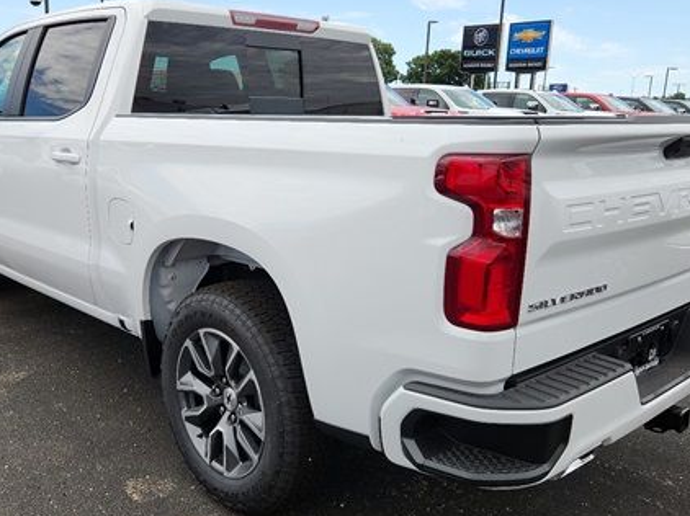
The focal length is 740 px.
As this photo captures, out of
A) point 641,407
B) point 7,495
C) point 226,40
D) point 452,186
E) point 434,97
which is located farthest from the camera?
point 434,97

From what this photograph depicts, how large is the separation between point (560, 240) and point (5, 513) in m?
2.16

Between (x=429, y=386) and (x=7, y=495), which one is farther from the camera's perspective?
(x=7, y=495)

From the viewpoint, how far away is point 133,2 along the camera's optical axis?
10.6 ft

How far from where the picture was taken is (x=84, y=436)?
3262 mm

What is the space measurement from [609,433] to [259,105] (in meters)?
2.23

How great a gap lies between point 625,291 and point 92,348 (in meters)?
3.16

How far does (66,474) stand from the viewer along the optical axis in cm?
293

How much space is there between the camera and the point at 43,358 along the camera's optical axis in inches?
164

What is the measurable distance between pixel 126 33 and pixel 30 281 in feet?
5.01

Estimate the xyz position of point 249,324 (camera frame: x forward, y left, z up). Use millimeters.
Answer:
(2436, 318, -220)

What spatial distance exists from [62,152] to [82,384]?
1.27m

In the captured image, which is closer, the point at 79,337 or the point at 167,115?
the point at 167,115

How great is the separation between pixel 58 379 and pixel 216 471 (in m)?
1.58

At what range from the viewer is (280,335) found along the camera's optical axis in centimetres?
242

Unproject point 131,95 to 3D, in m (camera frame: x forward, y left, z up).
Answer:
(3.13, 0.91, 0.69)

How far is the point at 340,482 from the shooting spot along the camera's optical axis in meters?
2.96

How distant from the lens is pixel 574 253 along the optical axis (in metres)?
2.07

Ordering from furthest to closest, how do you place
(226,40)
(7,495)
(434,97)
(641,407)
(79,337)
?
(434,97)
(79,337)
(226,40)
(7,495)
(641,407)

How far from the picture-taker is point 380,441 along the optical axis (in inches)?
84.7

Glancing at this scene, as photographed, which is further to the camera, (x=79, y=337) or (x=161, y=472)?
(x=79, y=337)

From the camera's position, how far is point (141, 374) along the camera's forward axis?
400 centimetres

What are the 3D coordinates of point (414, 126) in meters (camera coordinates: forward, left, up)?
(1.99, -0.18, 0.35)
